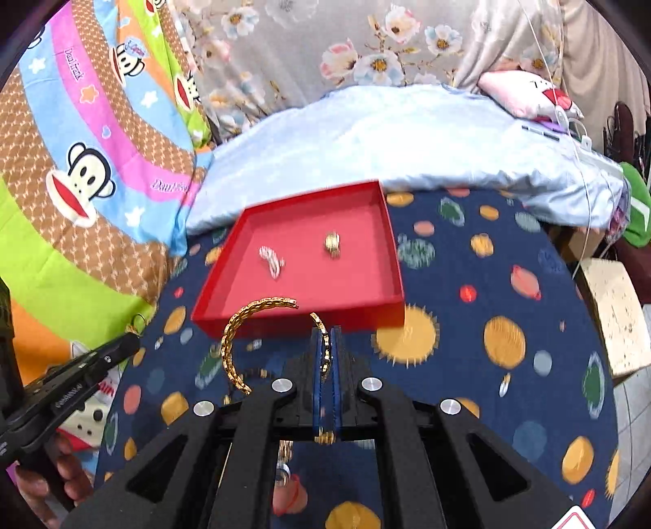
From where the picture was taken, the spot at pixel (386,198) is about 420 mm away.
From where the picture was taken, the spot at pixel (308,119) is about 853 mm away.
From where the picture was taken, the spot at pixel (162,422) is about 229 mm away.
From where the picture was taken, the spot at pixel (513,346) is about 198 mm away.
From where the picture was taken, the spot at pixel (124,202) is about 456 mm away.
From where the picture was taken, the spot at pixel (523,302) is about 225 mm away.
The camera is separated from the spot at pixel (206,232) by 527 mm.
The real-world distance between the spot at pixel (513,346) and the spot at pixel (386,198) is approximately 315 mm.
